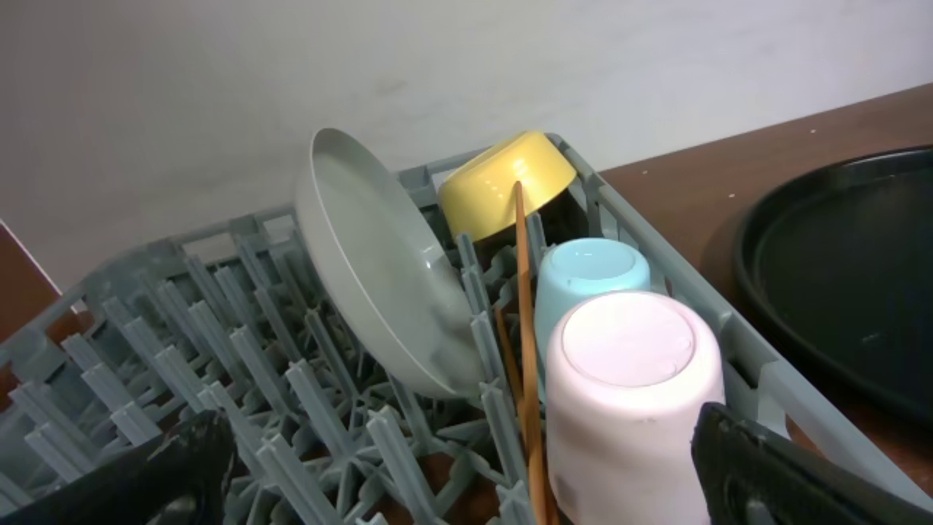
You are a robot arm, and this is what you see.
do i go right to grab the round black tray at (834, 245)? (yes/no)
yes

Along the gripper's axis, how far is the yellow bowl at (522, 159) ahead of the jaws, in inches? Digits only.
11

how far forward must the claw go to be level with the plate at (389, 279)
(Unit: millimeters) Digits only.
218

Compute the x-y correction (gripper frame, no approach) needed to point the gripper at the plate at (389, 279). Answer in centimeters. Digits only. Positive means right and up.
-5, -8

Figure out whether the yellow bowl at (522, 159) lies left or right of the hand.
right

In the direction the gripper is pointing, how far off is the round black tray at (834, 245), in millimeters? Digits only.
269

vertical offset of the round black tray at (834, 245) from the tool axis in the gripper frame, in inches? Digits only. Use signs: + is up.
-3

